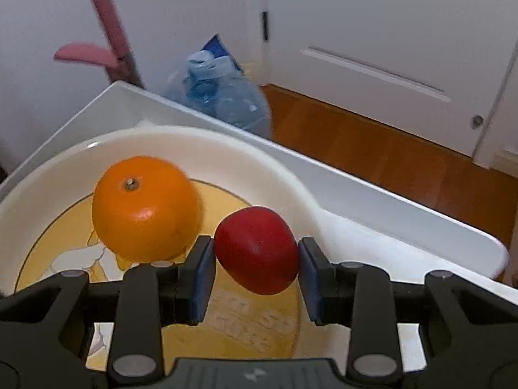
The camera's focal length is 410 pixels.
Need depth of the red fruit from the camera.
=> 13.1 cm
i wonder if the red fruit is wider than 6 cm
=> nope
